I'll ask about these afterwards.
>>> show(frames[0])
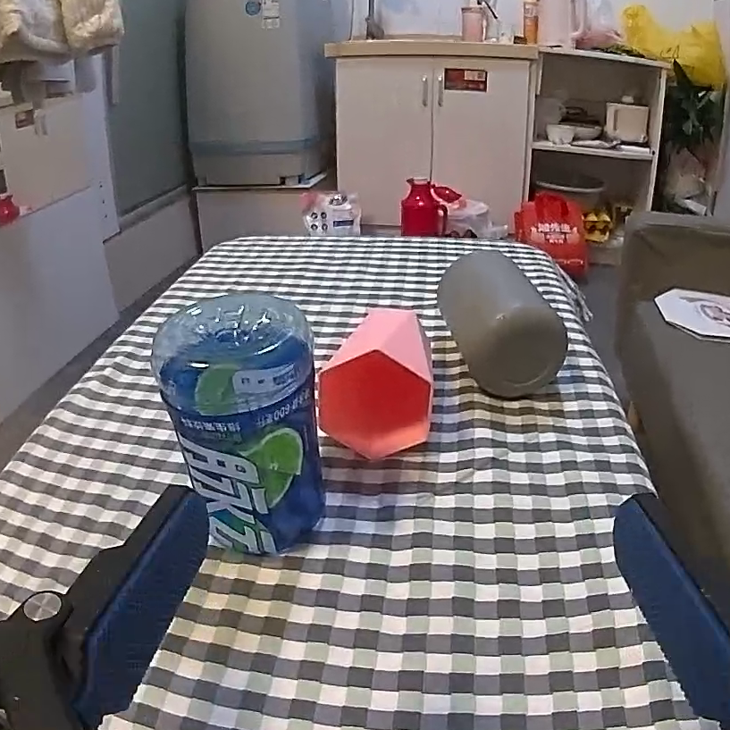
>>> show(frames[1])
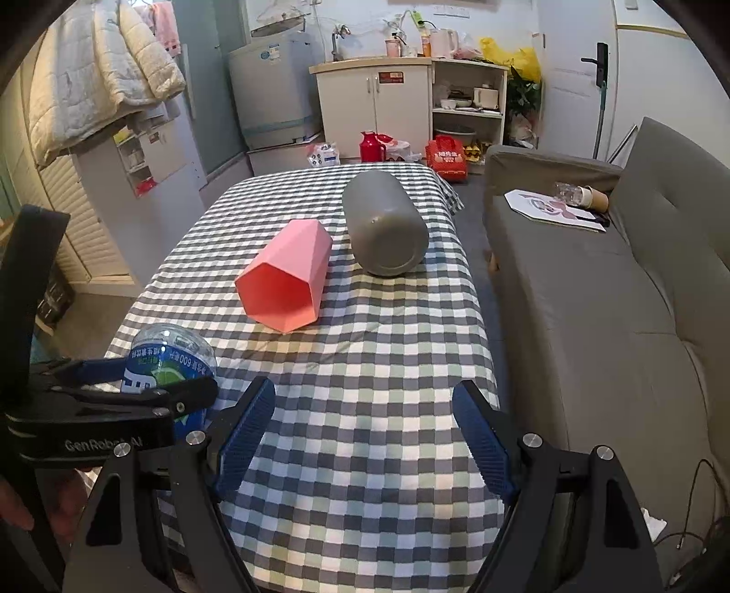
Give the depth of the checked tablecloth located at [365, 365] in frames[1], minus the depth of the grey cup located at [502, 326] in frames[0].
-14.0 centimeters.
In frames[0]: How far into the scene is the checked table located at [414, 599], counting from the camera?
Approximately 22.4 centimeters.
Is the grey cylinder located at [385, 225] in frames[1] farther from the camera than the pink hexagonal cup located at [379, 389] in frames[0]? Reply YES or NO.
NO.
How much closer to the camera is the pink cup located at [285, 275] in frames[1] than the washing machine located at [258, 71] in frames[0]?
154.6 centimeters.
